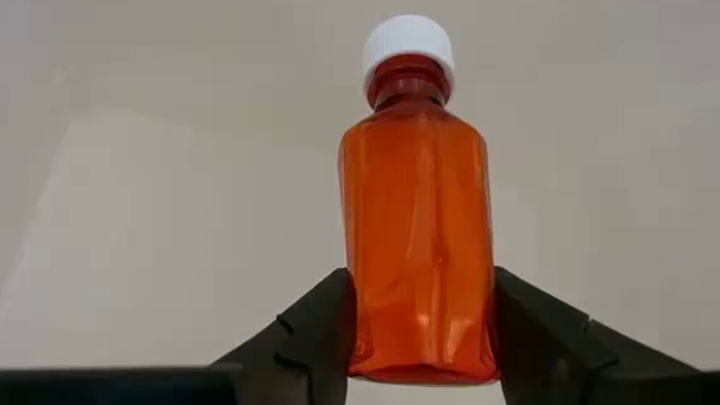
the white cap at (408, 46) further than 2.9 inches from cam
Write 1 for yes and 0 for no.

1

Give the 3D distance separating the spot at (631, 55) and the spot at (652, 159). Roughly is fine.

4 inches

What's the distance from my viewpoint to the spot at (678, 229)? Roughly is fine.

12 inches

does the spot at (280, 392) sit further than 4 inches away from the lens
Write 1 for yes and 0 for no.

0

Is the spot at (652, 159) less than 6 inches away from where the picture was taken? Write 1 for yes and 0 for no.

0

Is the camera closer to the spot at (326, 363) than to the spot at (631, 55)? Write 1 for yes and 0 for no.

1

